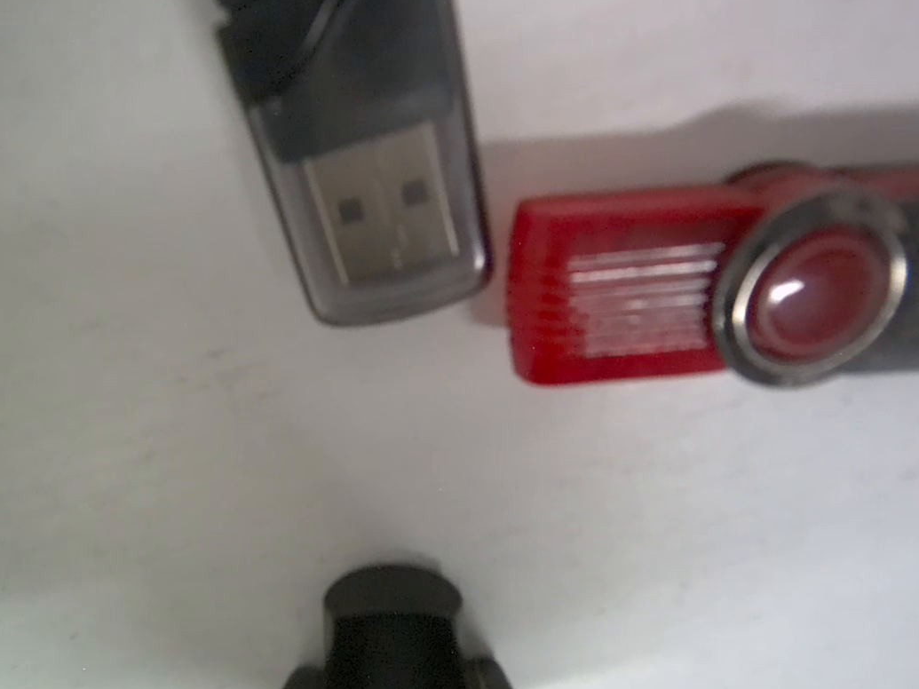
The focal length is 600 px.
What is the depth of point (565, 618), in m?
0.088
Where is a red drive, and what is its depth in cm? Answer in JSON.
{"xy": [790, 275], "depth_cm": 5.3}
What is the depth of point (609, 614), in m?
0.087
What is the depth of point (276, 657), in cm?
9.2
